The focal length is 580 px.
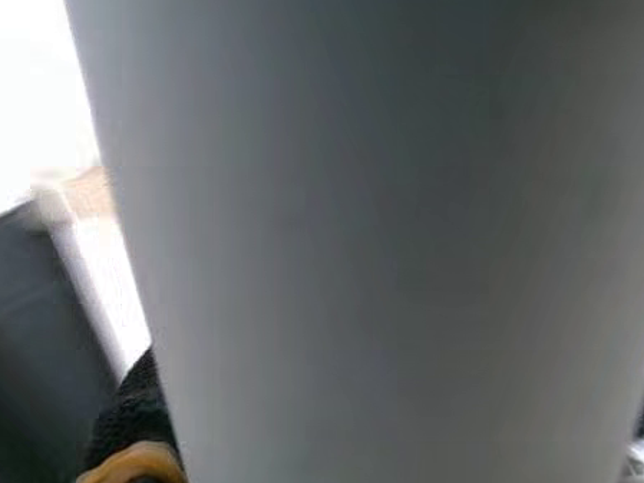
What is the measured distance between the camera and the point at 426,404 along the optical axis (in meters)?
0.058

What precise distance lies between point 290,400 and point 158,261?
0.020 meters

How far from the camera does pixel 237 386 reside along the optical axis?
0.062 metres

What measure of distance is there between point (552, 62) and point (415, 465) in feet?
0.138

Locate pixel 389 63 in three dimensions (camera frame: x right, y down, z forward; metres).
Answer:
(0.006, -0.015, 0.050)

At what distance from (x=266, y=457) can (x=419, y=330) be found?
2.4 cm

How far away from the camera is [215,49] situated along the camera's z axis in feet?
0.163

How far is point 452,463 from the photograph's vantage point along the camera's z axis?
2.43 inches

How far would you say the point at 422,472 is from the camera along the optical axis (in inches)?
2.45

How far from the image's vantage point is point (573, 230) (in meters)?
0.054

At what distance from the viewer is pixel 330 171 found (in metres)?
0.051

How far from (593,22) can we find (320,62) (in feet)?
0.079

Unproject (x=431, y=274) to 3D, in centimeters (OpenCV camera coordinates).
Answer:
(1.0, 0.3, 5.3)

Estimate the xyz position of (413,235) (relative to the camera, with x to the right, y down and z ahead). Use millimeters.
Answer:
(8, -1, 53)

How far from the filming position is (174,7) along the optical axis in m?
0.050

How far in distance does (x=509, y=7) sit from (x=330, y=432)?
44mm

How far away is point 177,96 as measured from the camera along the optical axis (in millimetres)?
53

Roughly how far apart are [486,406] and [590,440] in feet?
0.052
